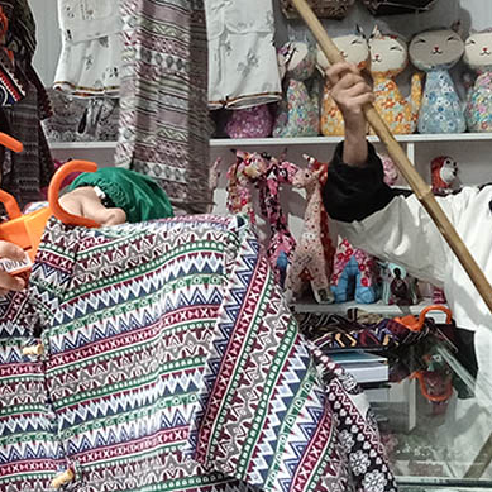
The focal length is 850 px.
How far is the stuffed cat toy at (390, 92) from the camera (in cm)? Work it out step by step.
Opposite edges: (376, 26), (395, 135)
Real size ≈ 39.6 cm
Size in the image = √((395 − 376)² + (135 − 26)²) = 111 px
Depth = focal length × real size ÷ size in the image = 850 × 39.6 ÷ 111 = 303.2 cm
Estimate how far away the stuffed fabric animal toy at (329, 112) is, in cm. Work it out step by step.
Opposite edges: (341, 34), (341, 135)
Real size ≈ 36.7 cm
Size in the image = 135 − 34 = 101 px
Depth = focal length × real size ÷ size in the image = 850 × 36.7 ÷ 101 = 308.9 cm
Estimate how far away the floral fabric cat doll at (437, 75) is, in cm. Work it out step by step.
Opposite edges: (437, 29), (439, 134)
Real size ≈ 37.7 cm
Size in the image = √((439 − 437)² + (134 − 29)²) = 105 px
Depth = focal length × real size ÷ size in the image = 850 × 37.7 ÷ 105 = 305.2 cm
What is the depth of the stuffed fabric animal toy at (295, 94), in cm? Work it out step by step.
Opposite edges: (302, 40), (294, 138)
Real size ≈ 36.2 cm
Size in the image = √((302 − 294)² + (138 − 40)²) = 98 px
Depth = focal length × real size ÷ size in the image = 850 × 36.2 ÷ 98 = 314.0 cm
